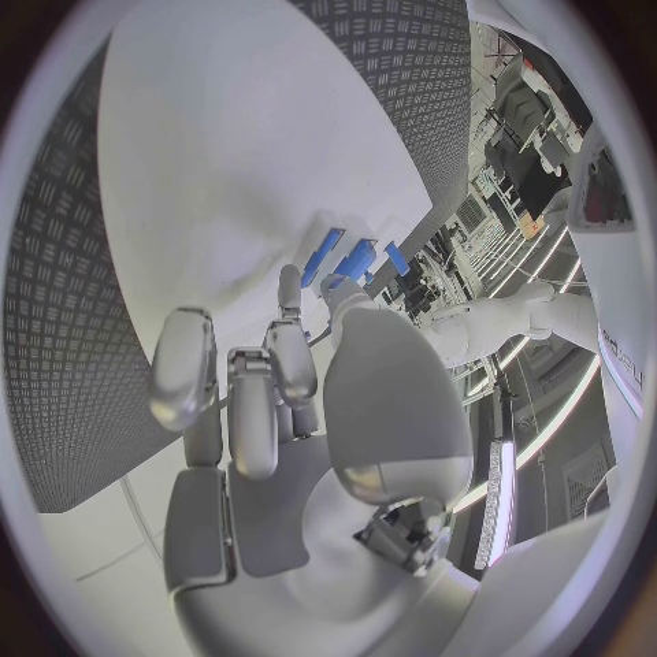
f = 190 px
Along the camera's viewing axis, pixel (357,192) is 4.8 inches out.
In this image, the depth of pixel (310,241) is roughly 5.3 inches.
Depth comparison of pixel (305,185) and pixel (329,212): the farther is pixel (329,212).
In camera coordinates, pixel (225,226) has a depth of 3.2 inches.
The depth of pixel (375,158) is 4.1 inches.
